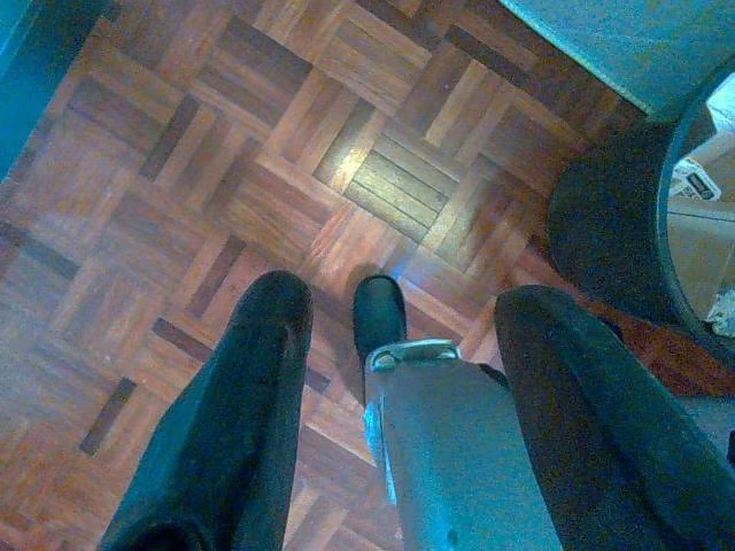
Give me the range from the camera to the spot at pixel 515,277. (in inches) 26
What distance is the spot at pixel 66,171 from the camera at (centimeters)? 63
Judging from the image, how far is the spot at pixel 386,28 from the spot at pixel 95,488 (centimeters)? 76
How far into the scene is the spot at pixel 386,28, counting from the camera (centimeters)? 63
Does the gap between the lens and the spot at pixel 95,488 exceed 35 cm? Yes.
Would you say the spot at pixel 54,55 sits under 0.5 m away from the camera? No.
